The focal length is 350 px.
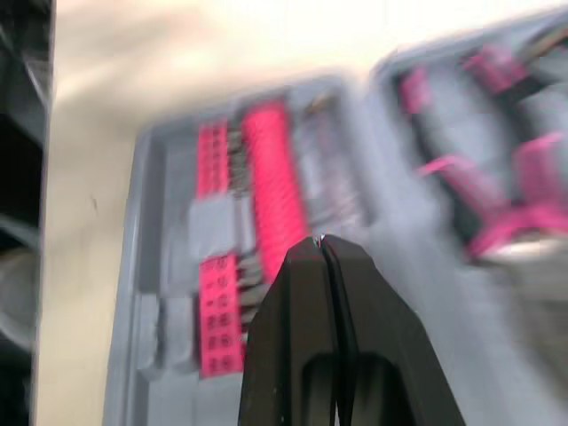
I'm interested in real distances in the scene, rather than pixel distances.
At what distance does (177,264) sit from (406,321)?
0.132m

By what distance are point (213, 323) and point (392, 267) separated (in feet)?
0.251

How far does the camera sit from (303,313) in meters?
0.064

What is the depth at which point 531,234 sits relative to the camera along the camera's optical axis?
5.36 inches

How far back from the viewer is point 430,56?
19.2 cm

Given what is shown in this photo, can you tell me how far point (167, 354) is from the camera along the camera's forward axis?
0.470 feet

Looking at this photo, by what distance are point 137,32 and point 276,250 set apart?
26.8 centimetres

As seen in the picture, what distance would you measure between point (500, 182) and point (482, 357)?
76 millimetres

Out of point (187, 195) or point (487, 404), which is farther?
point (187, 195)

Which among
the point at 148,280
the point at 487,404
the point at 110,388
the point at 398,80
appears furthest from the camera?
the point at 398,80

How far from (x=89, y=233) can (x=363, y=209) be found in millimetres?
159

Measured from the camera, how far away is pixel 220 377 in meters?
0.140

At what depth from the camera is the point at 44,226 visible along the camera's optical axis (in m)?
0.212

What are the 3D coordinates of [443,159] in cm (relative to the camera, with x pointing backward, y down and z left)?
(-16.1, -2.5, -7.3)

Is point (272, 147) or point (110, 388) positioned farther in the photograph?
point (272, 147)

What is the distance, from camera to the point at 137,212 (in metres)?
0.167

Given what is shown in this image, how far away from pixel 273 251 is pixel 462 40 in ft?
0.540

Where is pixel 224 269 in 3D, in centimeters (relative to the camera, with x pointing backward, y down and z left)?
(-15.1, 2.4, 2.7)

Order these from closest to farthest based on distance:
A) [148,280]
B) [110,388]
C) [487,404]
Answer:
[487,404] → [110,388] → [148,280]

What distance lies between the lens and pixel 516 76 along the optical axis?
0.577 ft

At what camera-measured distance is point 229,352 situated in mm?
133

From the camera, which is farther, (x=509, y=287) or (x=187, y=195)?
(x=187, y=195)

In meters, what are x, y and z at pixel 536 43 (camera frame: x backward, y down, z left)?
(-0.185, -0.092, -0.135)
